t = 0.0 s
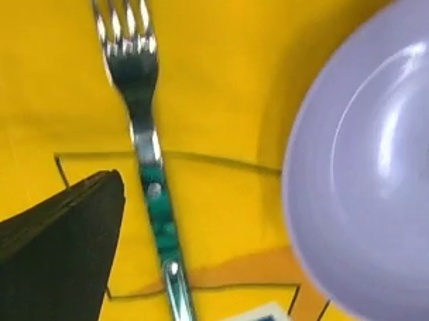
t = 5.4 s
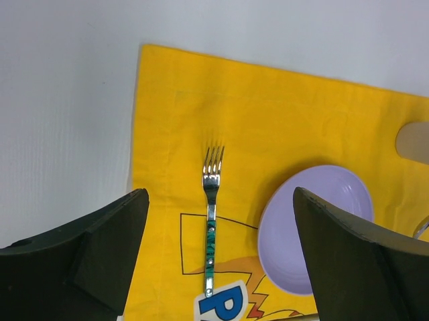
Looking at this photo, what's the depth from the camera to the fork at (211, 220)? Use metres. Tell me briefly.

Estimated at 0.35m.

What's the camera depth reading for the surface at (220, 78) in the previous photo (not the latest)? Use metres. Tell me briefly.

Approximately 0.26m.

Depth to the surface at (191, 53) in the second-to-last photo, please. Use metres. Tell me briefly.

Depth: 0.26m.

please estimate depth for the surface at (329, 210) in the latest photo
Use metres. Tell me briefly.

Depth: 0.11m.

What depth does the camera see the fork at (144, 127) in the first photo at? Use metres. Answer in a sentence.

The depth is 0.27m.

